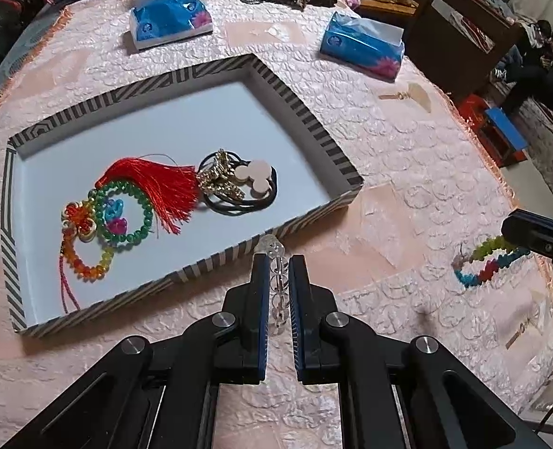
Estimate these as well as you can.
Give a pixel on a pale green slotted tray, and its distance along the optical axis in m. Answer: This photo doesn't show any pale green slotted tray.
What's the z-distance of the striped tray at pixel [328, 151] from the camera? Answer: Around 0.279 meters.
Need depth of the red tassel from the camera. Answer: Estimated at 0.261 meters.
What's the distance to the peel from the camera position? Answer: I can't spot any peel.
